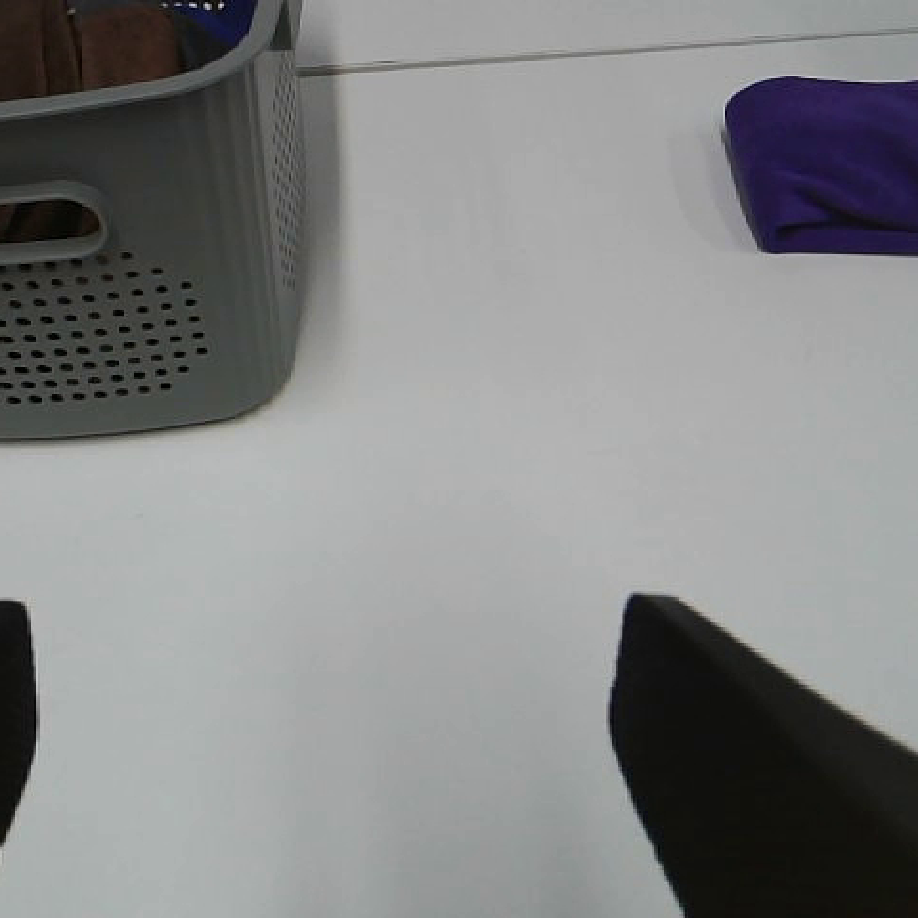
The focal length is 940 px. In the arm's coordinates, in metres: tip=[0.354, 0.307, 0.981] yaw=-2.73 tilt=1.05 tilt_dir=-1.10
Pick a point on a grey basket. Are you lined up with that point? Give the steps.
Grey basket: pixel (62, 287)
Where the gripper would land if lowered straight down: below the picture
Gap right in the picture: about -0.120 m
Gap up in the picture: about 0.237 m
Picture right, in the arm's axes = (cos(yaw), sin(yaw)) = (cos(-2.73), sin(-2.73)) = (-0.916, -0.400)
Picture up, in the arm's axes = (-sin(yaw), cos(yaw)) = (0.400, -0.916)
Move = gap right * picture right + gap up * picture up = -0.120 * (-0.916, -0.400) + 0.237 * (0.400, -0.916) = (0.205, -0.169) m
Target = tip + move = (0.354, 0.307) + (0.205, -0.169) = (0.559, 0.138) m
Length of the move = sqrt(0.205^2 + (-0.169)^2) = 0.266 m
Lined up (within 0.02 m)? 0.266 >= 0.02, so no
